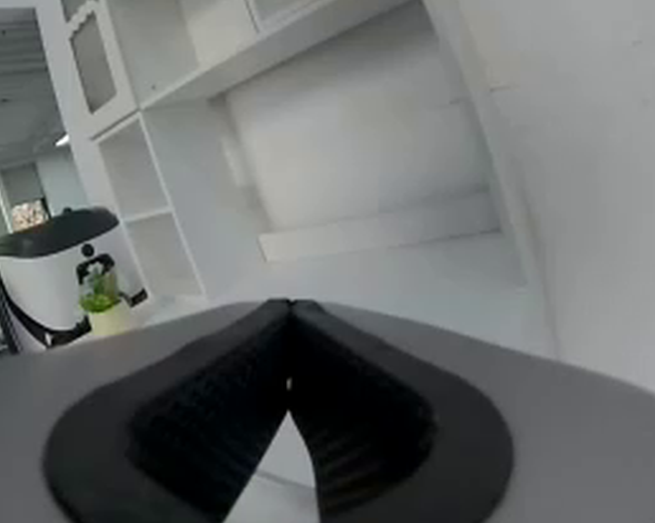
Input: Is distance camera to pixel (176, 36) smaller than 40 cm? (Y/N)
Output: N
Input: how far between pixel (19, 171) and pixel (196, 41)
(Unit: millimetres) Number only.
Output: 6888
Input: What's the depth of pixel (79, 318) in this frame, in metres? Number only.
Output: 1.313
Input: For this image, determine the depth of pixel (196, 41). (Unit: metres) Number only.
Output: 0.913
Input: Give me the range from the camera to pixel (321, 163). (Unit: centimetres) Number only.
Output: 95.8
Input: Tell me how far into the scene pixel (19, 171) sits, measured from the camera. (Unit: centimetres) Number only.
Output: 551.7
